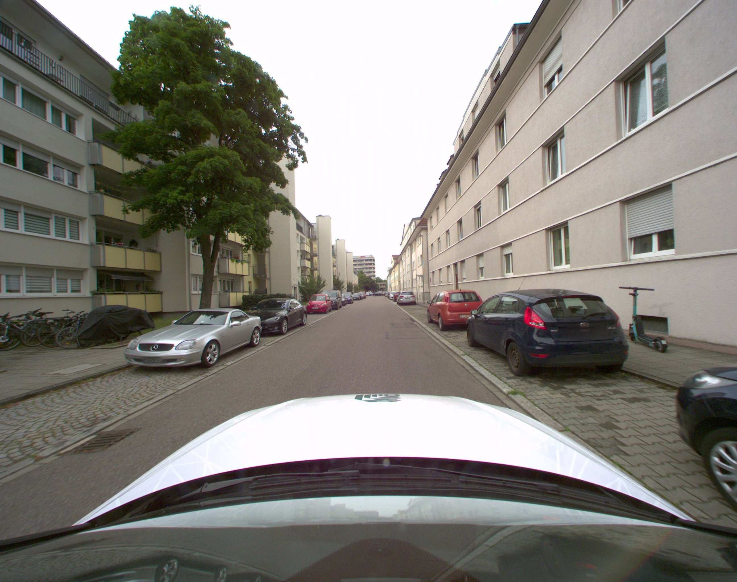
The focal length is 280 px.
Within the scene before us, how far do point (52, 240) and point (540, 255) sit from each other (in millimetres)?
21836

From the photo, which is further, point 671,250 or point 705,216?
point 671,250

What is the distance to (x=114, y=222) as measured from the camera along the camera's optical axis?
53.5 feet

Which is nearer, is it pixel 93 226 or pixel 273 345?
pixel 273 345

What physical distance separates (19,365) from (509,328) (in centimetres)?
1086

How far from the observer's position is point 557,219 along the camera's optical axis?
9.30 m

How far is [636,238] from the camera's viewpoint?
275 inches

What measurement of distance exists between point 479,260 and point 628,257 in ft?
32.1

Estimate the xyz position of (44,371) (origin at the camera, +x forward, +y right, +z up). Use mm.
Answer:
(5806, -6933, -1709)

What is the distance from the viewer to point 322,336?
9984mm

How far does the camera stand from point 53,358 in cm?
698

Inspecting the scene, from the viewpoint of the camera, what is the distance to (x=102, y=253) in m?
14.9

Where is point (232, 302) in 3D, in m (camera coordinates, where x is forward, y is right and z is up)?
(23.04, -11.79, -1.09)

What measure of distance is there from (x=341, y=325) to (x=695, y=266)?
11.3 m

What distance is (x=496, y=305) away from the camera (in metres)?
5.76

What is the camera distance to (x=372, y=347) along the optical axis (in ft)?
25.0

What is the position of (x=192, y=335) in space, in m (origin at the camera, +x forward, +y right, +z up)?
(6.41, -4.20, -1.05)

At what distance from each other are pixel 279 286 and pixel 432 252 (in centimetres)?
1699

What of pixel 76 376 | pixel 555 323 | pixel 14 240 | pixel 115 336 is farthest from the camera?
pixel 14 240

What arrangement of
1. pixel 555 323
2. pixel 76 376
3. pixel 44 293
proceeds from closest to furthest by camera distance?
pixel 555 323, pixel 76 376, pixel 44 293

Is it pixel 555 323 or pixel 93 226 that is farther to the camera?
pixel 93 226

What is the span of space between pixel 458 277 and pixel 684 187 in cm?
1550

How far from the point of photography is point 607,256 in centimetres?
733
